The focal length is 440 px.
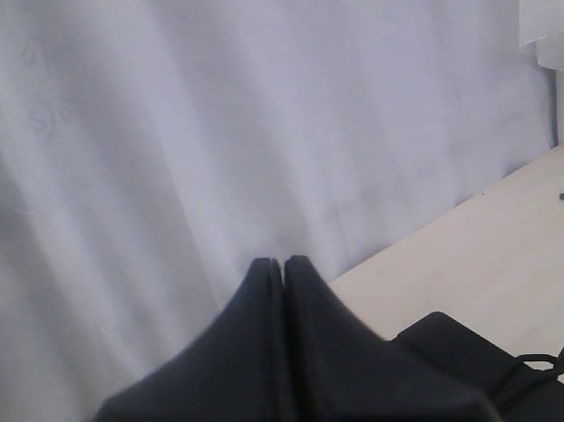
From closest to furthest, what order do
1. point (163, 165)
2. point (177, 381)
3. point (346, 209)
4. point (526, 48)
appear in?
1. point (177, 381)
2. point (163, 165)
3. point (346, 209)
4. point (526, 48)

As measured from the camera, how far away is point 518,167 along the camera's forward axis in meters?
0.96

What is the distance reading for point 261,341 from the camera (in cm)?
7.5

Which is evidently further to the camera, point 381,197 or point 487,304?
point 381,197

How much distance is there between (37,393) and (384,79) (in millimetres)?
661

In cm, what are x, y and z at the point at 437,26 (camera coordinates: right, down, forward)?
(26.3, -31.2, 74.9)

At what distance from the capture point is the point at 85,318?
568 mm

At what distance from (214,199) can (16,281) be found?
0.825 feet

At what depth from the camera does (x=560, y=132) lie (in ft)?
3.30

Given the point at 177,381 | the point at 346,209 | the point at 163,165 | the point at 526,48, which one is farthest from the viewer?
the point at 526,48

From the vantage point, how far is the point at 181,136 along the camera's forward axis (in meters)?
0.57

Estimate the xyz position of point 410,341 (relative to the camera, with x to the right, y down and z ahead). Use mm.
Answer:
(133, 135, 473)

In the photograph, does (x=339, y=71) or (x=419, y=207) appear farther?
(x=419, y=207)

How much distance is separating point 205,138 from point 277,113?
115 mm

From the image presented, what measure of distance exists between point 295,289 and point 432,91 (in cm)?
77.3

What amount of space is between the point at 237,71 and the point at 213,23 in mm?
65

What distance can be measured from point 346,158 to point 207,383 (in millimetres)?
678

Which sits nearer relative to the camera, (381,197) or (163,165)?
(163,165)

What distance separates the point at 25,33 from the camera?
463 millimetres

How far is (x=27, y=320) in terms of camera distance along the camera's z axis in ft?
1.75

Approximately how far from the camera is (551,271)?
2.009 feet

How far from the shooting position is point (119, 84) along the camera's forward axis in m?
0.52

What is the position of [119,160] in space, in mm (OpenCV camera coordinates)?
(-198, -62, 543)
